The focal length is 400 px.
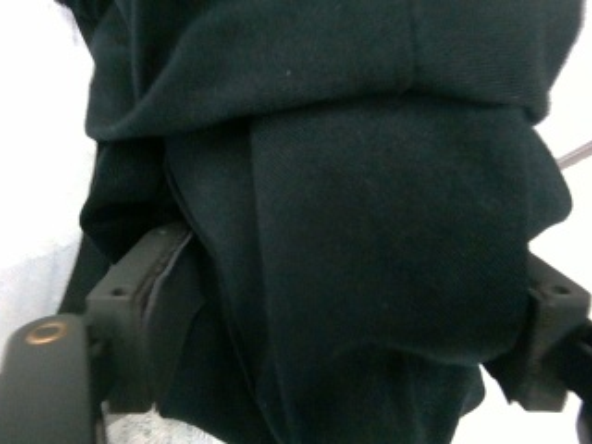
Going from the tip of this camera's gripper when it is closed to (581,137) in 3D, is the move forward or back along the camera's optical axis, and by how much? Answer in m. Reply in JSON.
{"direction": "forward", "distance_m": 0.056}

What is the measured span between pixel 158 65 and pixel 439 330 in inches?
2.59

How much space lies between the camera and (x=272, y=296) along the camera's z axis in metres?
0.06

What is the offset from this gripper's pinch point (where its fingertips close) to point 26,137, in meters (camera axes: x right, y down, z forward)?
(-0.084, -0.032, 0.000)

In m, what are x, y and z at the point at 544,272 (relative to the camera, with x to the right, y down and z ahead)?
(0.045, 0.009, 0.074)

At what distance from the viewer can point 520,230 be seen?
0.06 m

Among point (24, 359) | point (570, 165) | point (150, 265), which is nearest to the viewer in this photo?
point (24, 359)

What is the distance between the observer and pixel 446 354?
6.5 centimetres

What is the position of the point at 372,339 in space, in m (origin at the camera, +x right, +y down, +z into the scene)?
(0.012, 0.019, 0.064)

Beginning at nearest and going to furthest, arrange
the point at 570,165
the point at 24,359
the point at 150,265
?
the point at 24,359 → the point at 150,265 → the point at 570,165

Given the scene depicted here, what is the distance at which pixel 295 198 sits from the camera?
61mm

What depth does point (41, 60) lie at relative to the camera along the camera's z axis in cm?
11.8

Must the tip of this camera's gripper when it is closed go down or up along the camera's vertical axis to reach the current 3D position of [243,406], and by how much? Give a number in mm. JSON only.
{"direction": "down", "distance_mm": 33}

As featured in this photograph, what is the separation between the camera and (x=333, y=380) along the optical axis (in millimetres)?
68

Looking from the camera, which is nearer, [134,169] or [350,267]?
[350,267]

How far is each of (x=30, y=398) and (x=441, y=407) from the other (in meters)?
0.07

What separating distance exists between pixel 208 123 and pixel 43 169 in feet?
0.25

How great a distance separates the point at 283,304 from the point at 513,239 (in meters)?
0.04

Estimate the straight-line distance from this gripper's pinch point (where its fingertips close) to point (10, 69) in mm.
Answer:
105

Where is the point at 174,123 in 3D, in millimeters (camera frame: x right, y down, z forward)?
(-21, -17, 69)

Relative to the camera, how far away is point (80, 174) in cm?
11.6

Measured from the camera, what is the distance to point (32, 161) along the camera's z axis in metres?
0.11

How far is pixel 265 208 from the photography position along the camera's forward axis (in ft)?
0.20

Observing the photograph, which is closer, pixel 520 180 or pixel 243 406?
pixel 520 180

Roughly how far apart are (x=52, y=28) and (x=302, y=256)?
11.6cm

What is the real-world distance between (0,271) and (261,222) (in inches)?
3.47

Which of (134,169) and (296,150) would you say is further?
(134,169)
